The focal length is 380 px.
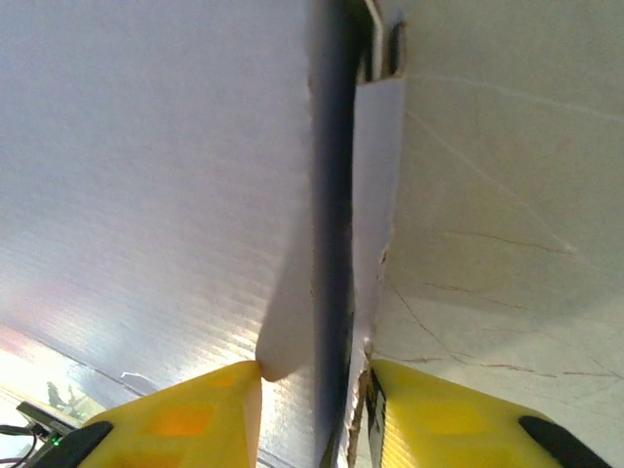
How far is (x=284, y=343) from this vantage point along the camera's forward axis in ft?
0.439

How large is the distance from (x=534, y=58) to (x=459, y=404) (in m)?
0.061

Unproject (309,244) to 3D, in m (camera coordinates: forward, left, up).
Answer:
(0.102, -0.001, -0.002)

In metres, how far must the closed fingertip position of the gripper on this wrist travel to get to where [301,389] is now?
0.060

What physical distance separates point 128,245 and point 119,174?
3.3 centimetres

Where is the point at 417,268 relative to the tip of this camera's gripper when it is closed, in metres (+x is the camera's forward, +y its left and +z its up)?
(0.002, -0.026, 0.027)

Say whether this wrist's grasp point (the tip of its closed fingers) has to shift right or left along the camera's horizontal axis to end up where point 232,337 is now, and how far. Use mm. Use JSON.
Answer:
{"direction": "left", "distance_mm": 30}

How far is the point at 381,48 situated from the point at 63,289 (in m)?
0.195

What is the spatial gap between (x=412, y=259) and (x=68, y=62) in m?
0.108

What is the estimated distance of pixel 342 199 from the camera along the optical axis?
9.0 centimetres

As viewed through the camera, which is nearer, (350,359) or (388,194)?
(388,194)

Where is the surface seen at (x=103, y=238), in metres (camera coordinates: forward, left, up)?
(0.151, 0.081, -0.001)

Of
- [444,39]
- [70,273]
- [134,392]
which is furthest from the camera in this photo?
[134,392]

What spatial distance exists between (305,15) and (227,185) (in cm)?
4.9

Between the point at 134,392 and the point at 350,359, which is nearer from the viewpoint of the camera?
the point at 350,359

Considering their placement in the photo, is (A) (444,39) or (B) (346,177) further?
(B) (346,177)

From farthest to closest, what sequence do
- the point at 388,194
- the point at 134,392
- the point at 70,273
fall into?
1. the point at 134,392
2. the point at 70,273
3. the point at 388,194

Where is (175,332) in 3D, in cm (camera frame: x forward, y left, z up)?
(16.6, 5.8, -4.2)

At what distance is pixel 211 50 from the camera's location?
0.085 m

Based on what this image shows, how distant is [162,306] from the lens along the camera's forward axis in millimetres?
158

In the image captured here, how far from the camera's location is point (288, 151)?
0.089m

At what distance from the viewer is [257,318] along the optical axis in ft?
0.432

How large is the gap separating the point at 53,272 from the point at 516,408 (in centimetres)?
20.3

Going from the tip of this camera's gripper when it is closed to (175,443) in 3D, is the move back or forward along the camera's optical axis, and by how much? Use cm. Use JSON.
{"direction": "back", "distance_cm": 3.4}

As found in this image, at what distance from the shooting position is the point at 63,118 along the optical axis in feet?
0.396

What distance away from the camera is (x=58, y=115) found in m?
0.121

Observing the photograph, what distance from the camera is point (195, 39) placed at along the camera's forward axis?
0.085m
